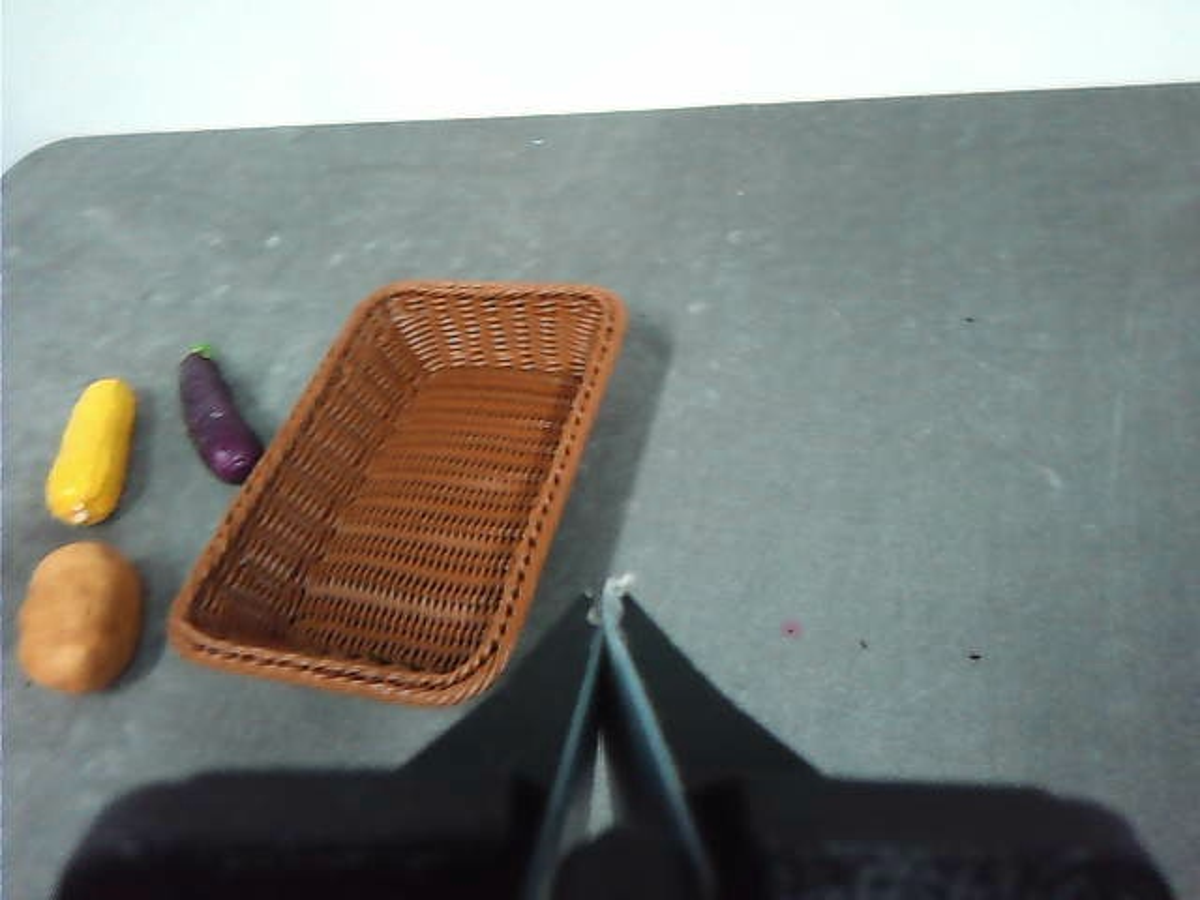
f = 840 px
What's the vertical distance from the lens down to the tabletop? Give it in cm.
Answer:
41.5 centimetres
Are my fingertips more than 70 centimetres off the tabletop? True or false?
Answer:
false
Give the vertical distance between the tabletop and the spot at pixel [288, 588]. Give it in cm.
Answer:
1.8 centimetres
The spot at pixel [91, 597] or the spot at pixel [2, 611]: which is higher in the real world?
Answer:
the spot at pixel [91, 597]
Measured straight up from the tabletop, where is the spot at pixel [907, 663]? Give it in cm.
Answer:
0.0 centimetres
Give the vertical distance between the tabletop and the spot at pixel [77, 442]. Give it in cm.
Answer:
3.4 centimetres
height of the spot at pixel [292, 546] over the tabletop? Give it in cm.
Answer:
2.6 centimetres
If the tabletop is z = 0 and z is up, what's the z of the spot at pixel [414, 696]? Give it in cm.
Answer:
6.6 centimetres
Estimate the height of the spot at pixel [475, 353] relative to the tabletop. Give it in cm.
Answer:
2.0 centimetres
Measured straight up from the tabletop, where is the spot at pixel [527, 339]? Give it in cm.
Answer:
3.3 centimetres
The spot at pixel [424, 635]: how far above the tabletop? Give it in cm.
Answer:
1.5 centimetres
